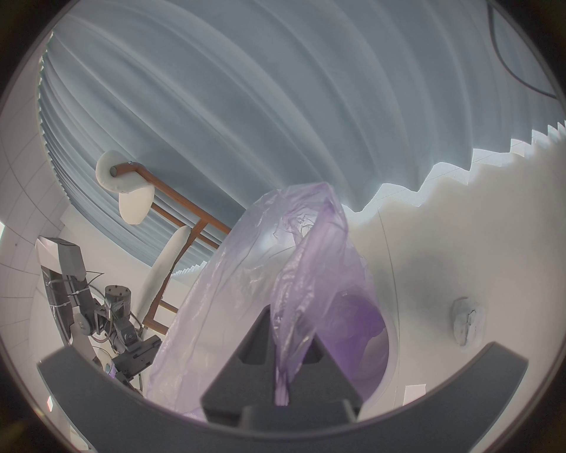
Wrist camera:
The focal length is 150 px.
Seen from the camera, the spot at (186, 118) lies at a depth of 374 mm.
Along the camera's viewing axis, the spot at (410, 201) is 406 mm out.
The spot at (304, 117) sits 320 mm from the camera.
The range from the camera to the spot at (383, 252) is 399 mm.
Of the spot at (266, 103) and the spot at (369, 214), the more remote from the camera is the spot at (369, 214).
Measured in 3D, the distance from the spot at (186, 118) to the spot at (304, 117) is 377 mm.
